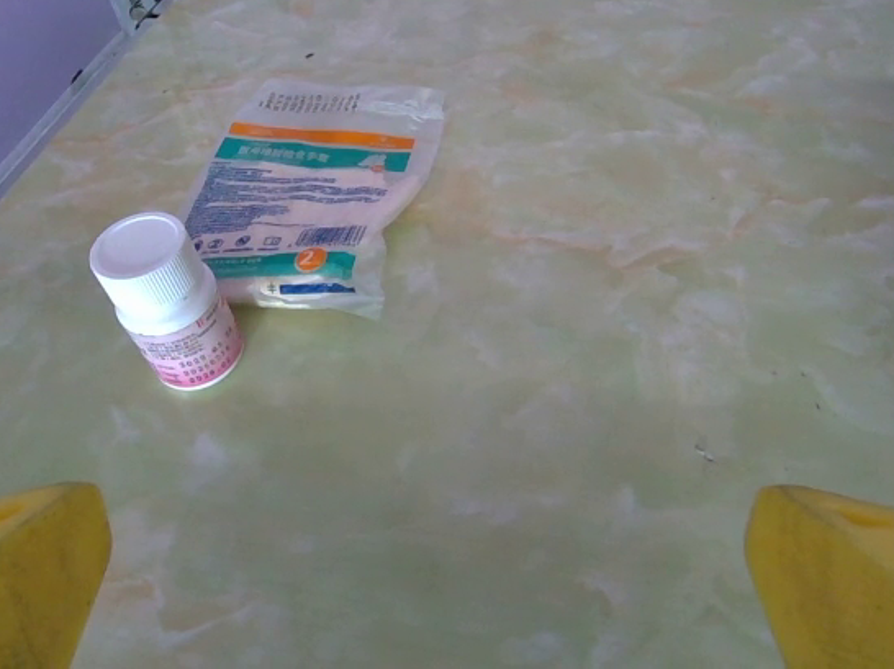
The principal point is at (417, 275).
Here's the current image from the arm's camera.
where's the small white-capped bottle relative to the fingertips? xyz in meters, axes x right, y down, z forward (-0.067, -0.023, 0.074)
Give me the position of the flat packet, taking the gripper's closed fingertip point as the reference, in meters along the camera axes (x right, y down, z forward). (-0.040, -0.062, 0.149)
